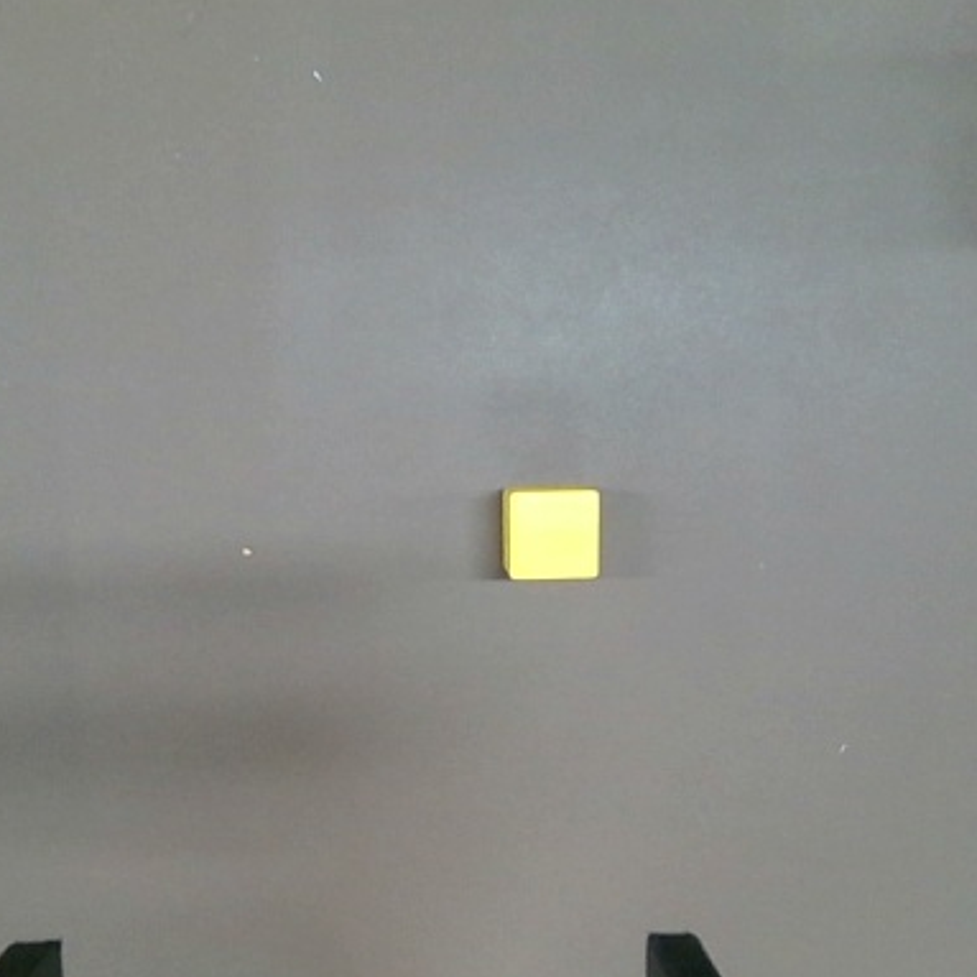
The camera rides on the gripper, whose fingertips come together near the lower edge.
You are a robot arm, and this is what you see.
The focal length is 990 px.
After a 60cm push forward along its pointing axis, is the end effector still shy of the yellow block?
no

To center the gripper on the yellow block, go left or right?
right

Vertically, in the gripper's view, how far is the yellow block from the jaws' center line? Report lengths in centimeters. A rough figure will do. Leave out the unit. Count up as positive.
6

